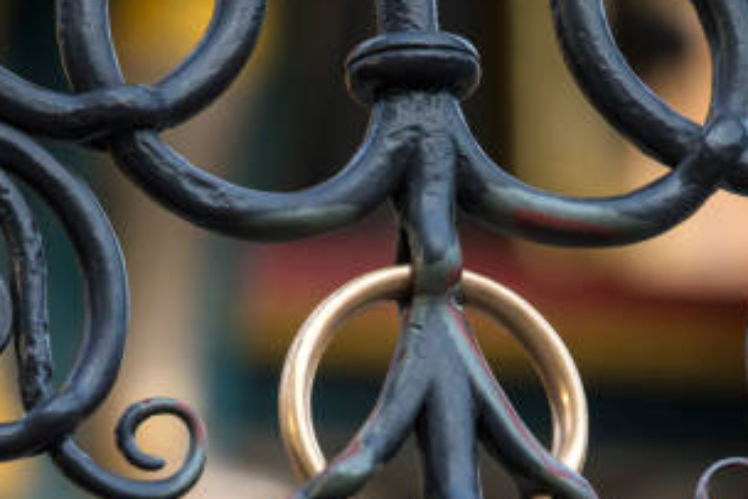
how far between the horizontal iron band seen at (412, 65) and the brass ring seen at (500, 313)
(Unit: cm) 9.2 centimetres
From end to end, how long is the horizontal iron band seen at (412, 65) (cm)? 4.6 centimetres
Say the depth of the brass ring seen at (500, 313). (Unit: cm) 114.8 centimetres
